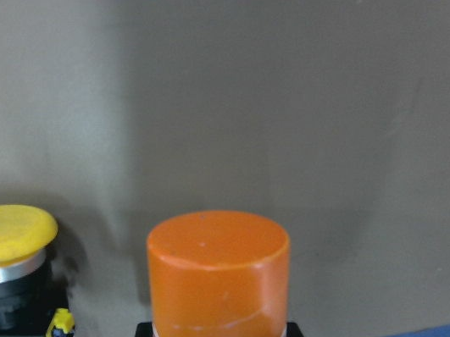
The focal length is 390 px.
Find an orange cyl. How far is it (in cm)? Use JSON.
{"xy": [217, 286], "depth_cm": 11.0}
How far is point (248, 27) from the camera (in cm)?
13.6
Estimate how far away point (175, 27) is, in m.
0.14
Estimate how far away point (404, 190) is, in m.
0.16
